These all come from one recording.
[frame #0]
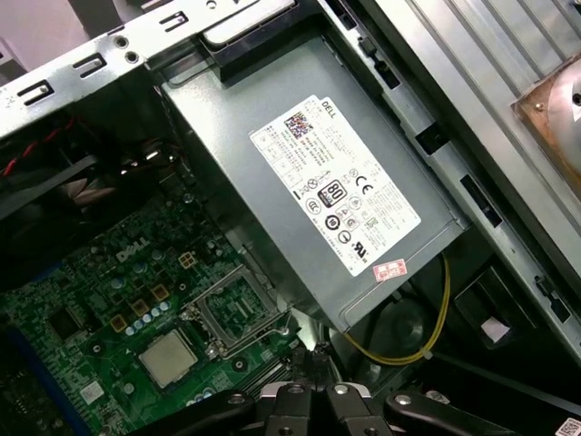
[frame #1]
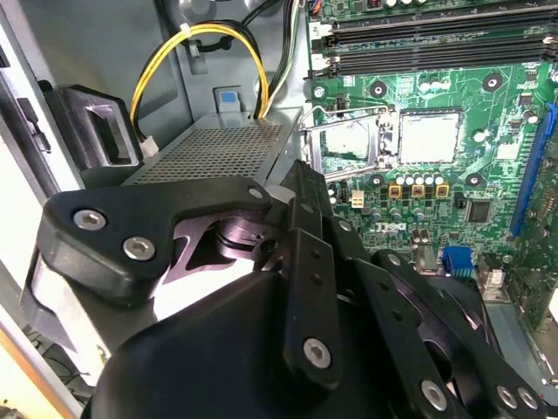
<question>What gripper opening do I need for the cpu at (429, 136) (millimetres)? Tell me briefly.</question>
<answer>Something like 40 mm.</answer>
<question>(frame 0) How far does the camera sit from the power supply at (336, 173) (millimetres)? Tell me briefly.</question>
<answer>Looks like 164 mm.</answer>
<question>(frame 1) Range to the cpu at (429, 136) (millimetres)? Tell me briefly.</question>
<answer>Depth: 255 mm.</answer>
